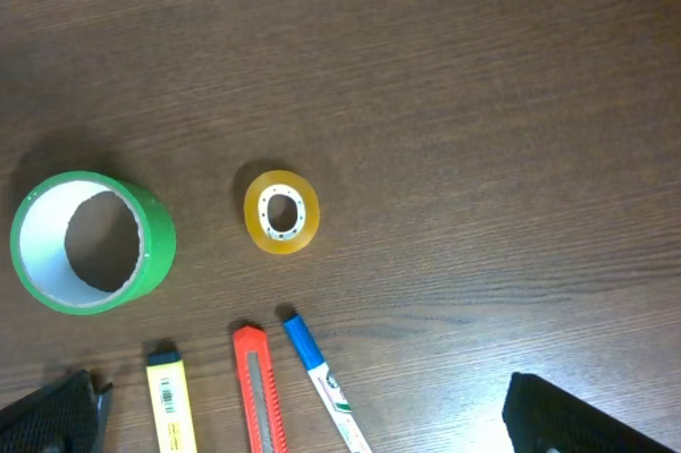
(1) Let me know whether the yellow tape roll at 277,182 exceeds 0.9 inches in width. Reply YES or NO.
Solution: YES
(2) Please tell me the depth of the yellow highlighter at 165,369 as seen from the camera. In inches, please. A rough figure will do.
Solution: 12 inches
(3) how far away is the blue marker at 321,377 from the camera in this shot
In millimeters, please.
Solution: 300 millimeters
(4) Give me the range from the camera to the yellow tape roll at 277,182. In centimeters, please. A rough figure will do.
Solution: 29 centimeters
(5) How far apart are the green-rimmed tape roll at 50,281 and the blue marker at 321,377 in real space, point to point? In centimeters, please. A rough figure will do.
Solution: 19 centimeters
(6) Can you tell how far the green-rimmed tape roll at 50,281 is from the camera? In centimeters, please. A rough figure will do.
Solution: 28 centimeters
